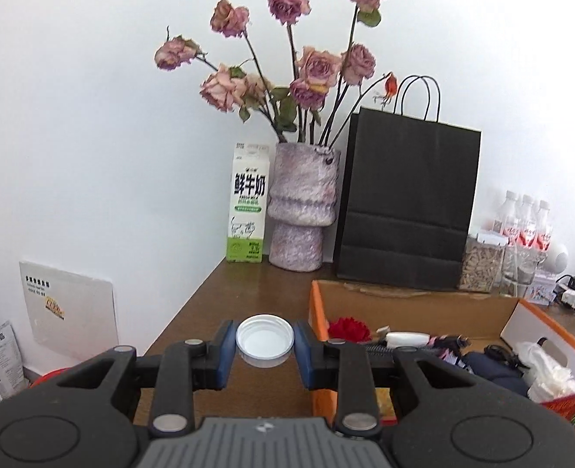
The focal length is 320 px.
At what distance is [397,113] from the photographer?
24.69 inches

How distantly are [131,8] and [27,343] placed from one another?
48.04 inches

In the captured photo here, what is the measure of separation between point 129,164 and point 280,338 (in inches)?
29.26

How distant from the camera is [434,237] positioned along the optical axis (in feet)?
1.927

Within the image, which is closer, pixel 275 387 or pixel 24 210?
pixel 275 387

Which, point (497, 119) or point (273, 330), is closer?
point (273, 330)

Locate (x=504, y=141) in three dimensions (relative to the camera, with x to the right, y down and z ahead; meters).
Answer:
(0.525, -0.226, 0.632)

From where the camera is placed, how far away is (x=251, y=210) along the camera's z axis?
627 mm

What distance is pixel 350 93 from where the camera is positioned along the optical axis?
64.0 cm

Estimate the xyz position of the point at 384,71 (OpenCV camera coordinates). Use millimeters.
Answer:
(217, -355, 627)

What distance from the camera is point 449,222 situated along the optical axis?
0.576m

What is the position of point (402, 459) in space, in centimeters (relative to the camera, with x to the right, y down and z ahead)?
(2.2, 4.0, 4.5)

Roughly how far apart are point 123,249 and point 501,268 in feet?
2.978

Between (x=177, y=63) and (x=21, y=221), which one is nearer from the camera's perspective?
(x=177, y=63)

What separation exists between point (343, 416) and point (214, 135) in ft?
2.315

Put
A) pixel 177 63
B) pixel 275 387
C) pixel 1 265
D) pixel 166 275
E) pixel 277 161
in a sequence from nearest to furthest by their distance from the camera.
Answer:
pixel 275 387
pixel 177 63
pixel 277 161
pixel 166 275
pixel 1 265

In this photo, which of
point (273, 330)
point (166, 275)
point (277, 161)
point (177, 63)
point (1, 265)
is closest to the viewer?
point (273, 330)

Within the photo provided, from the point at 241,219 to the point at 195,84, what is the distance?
338 mm

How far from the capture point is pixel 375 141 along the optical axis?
0.574m

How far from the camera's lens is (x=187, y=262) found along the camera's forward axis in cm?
76.6

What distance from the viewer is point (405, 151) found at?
22.54 inches

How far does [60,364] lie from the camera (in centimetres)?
90.8

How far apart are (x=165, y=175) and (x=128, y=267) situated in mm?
271
